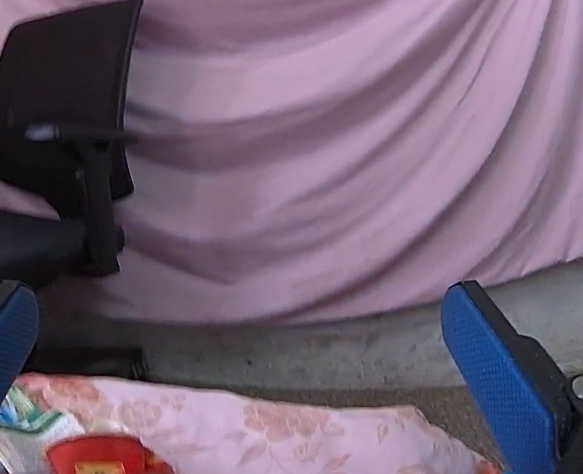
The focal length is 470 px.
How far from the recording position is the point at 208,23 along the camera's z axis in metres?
0.958

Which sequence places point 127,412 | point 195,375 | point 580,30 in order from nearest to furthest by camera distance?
point 127,412 < point 580,30 < point 195,375

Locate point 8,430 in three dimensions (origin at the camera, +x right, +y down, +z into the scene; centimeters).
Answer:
(-18.6, 14.4, 26.3)

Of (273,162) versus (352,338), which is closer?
(273,162)

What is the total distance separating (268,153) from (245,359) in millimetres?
550

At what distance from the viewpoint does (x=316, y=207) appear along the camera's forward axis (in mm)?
1039

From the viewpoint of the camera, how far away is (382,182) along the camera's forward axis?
1.030m

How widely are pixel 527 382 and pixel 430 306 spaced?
112.6 centimetres

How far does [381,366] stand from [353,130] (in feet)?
2.022

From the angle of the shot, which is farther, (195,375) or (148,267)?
(195,375)

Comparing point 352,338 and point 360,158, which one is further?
point 352,338

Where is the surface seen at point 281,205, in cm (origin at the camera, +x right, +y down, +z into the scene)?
(-2.3, -6.9, 104.0)

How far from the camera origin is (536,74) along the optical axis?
928 mm

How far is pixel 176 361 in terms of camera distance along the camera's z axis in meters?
1.232

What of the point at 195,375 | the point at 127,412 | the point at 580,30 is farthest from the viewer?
the point at 195,375

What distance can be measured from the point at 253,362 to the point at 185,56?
79.5cm

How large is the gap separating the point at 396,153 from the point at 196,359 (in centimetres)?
73.7

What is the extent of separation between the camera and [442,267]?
3.447 feet

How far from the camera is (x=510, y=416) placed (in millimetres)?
81

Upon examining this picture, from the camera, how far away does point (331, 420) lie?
34.6 centimetres

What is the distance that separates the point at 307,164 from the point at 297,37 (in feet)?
0.935

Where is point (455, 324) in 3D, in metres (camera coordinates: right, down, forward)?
(0.041, 0.023, 0.111)

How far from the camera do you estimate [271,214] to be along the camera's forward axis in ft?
3.423
